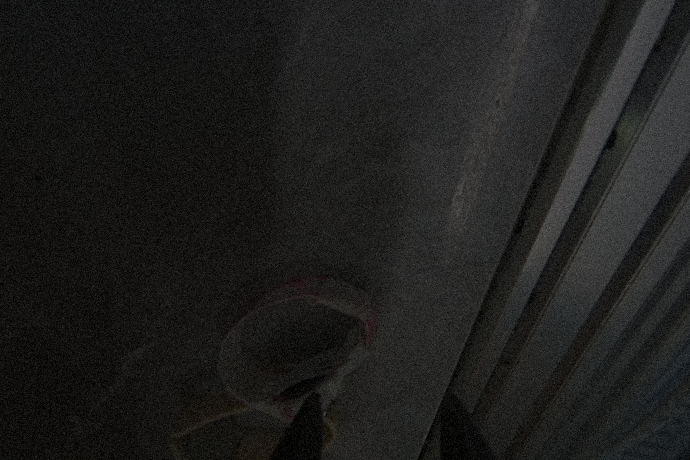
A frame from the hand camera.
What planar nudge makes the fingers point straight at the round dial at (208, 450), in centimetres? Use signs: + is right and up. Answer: (-8.7, -8.0)
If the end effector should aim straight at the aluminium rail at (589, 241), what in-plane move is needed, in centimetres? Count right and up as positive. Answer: (8.3, 2.1)
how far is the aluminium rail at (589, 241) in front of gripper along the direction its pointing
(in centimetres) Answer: 5.5
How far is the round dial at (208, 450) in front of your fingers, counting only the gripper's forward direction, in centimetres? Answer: 3.8
